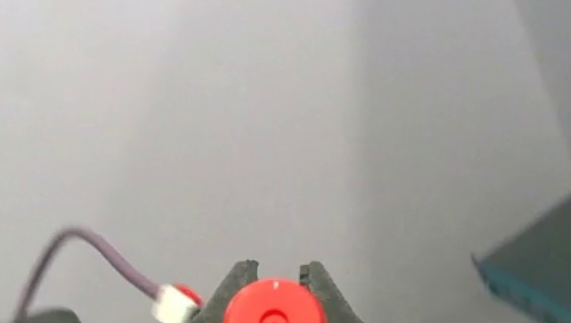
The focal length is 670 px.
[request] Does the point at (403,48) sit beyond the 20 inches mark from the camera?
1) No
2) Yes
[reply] 2
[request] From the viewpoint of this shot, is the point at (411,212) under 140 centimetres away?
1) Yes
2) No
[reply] 1
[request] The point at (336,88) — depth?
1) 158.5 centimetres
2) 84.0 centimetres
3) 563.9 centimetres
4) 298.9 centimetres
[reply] 2
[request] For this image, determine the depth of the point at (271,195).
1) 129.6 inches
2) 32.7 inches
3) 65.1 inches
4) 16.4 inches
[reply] 2
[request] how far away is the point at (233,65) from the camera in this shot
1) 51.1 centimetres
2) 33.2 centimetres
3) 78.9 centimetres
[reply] 3
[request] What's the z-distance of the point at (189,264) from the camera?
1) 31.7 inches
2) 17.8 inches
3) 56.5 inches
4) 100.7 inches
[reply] 1
